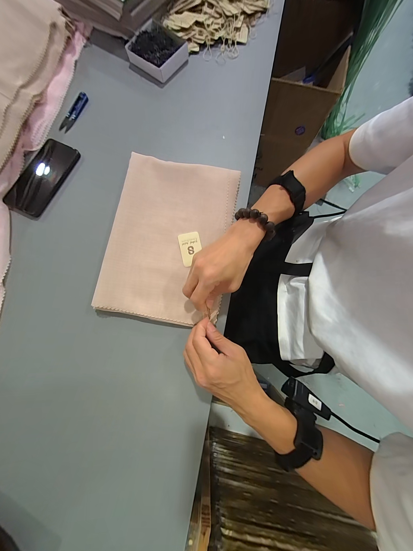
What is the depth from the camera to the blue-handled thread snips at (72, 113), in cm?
41.3
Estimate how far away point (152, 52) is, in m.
0.405
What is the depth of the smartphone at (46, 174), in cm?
38.4
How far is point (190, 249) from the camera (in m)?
0.346
